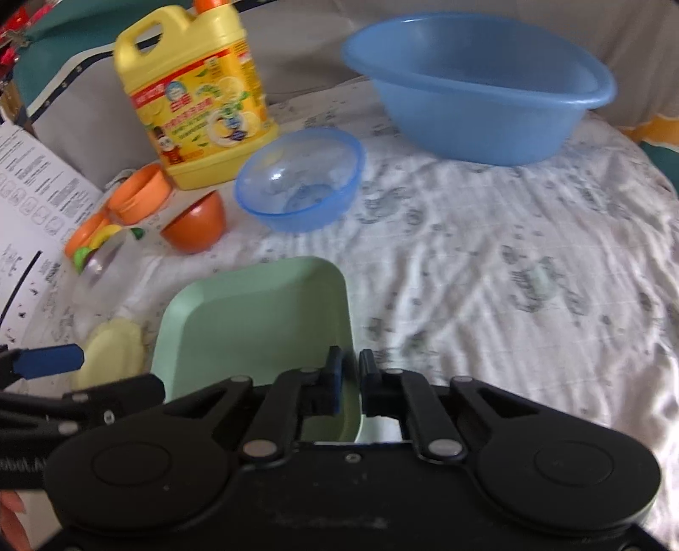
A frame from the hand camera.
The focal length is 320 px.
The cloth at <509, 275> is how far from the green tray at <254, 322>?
About 16.3cm.
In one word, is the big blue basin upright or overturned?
Upright
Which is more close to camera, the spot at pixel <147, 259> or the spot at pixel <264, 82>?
The spot at pixel <147, 259>.
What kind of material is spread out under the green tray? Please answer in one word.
Cloth
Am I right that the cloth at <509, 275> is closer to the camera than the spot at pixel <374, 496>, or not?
No.
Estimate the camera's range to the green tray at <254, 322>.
About 18.6cm.
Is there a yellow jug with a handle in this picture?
Yes, there is a yellow jug with a handle.
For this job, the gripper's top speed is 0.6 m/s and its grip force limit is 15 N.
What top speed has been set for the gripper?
The gripper's top speed is set to 0.6 m/s.
